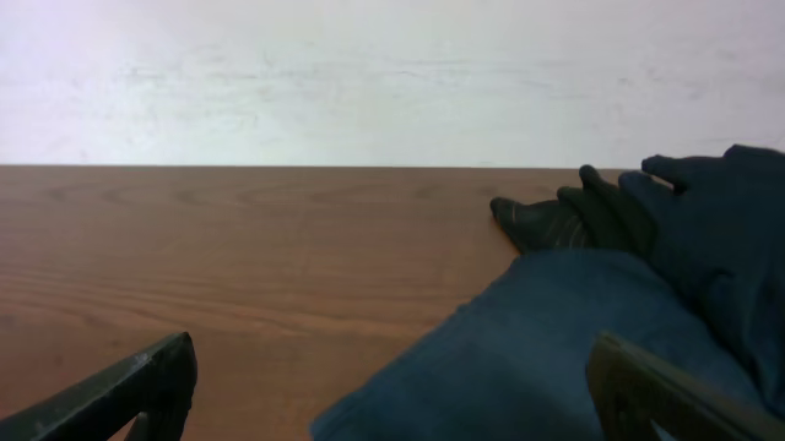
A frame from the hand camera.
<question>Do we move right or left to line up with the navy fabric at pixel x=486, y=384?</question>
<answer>Right.</answer>
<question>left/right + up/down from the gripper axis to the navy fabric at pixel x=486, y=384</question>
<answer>66 mm right; 147 mm down.</answer>
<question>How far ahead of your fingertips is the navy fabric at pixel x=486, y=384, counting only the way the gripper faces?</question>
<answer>Approximately 131 mm.</answer>
